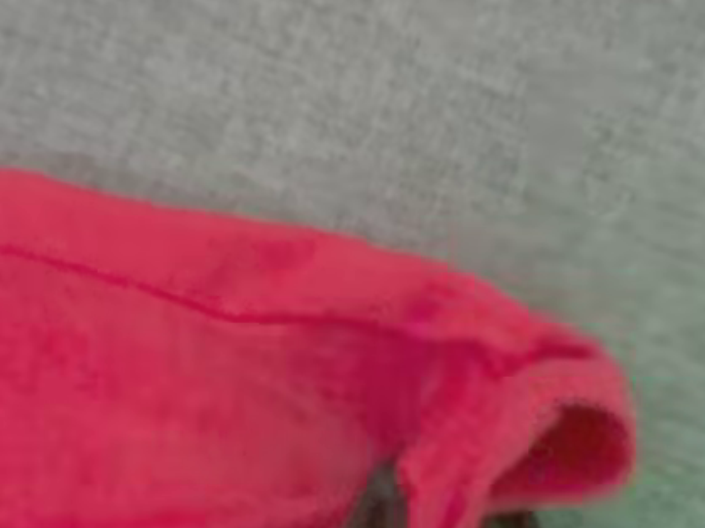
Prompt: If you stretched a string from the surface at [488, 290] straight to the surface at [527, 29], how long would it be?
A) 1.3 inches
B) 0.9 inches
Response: A

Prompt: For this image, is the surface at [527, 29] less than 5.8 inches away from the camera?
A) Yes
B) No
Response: A

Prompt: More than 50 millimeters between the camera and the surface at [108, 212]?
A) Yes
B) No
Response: A

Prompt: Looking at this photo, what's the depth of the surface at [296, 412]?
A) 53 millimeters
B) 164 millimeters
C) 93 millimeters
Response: C

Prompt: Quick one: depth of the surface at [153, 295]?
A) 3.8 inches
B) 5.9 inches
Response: A

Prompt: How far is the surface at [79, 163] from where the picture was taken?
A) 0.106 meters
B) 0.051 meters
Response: A

